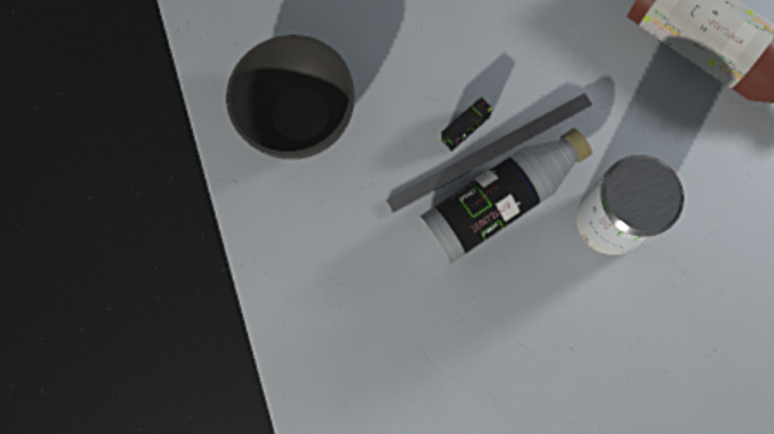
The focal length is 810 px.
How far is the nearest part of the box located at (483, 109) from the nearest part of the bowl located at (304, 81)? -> about 8.2 cm
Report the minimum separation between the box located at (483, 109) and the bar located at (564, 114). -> about 1.2 cm
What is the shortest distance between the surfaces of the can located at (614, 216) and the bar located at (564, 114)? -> about 7.0 cm
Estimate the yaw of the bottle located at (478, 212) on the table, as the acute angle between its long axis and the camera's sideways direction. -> about 33°
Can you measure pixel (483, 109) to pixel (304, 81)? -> about 17.6 cm
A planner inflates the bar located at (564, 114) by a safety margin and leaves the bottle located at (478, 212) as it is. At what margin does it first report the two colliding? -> about 1.3 cm
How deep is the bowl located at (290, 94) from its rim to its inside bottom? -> about 5.8 cm
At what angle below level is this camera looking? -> about 80°
